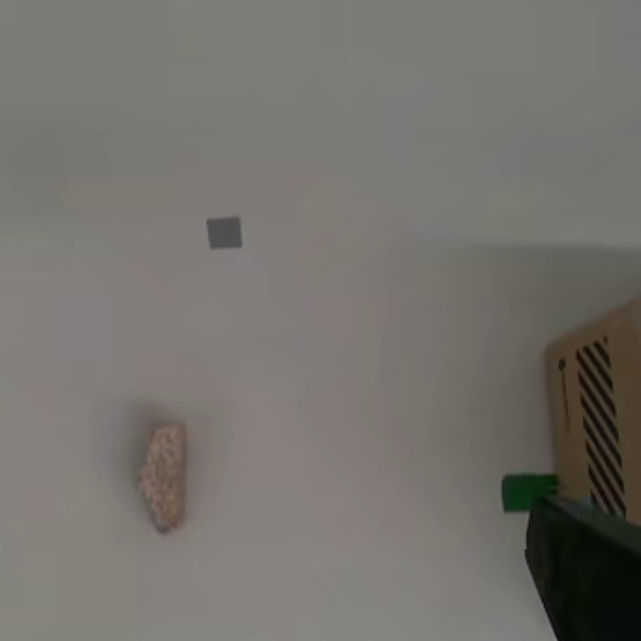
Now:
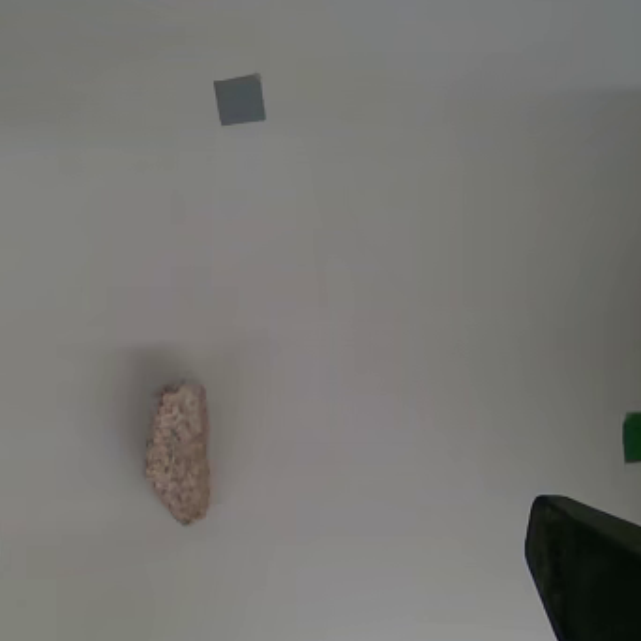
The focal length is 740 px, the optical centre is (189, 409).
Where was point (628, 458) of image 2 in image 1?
[506, 508]
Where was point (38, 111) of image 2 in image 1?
[80, 229]
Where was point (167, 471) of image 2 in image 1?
[154, 485]
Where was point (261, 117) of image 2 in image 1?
[239, 245]
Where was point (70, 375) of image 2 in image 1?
[85, 417]
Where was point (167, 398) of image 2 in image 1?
[158, 430]
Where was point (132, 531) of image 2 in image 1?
[122, 539]
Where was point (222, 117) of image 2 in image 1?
[211, 243]
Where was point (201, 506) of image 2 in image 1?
[178, 519]
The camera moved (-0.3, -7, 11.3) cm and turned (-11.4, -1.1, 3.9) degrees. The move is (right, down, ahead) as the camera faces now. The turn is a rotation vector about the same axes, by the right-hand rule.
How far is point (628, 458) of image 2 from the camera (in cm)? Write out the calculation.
In image 1: (506, 508)
Lens distortion: too large to triangulate
Depth by eye ≈ 36.5 cm
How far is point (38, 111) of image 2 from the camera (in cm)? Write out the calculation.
In image 1: (80, 229)
Lens distortion: small
With the camera's turn undone = (80, 229) rotated by (11.4, 1.1, -3.9) degrees = (69, 72)
Shift in y = 72 − 111 = -39 px
Pixels from centre = 72 − 409 = -337 px
Depth = (focal length × move down − pixels from centre × move ahead) / shift = (740 × (-7) − (-337) × 11.3) / (-39) = (-5180 − (-3808.1)) / (-39) = -1371.9 / (-39) = 35.2 cm
